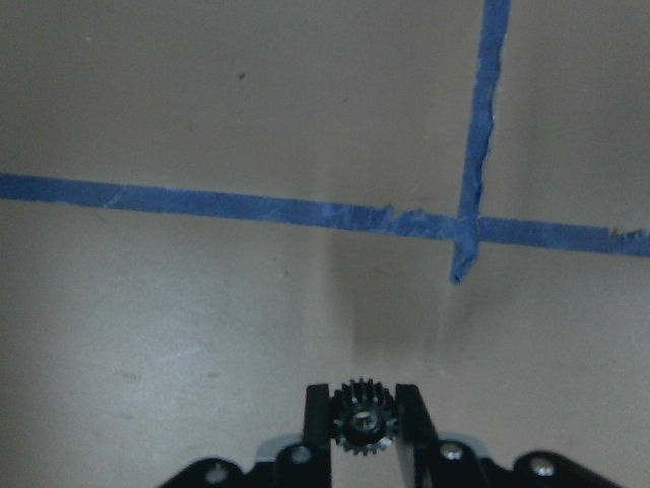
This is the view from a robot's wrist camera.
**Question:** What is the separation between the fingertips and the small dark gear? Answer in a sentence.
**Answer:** The Euclidean distance from the gripper fingertips to the small dark gear is 0.8 centimeters.

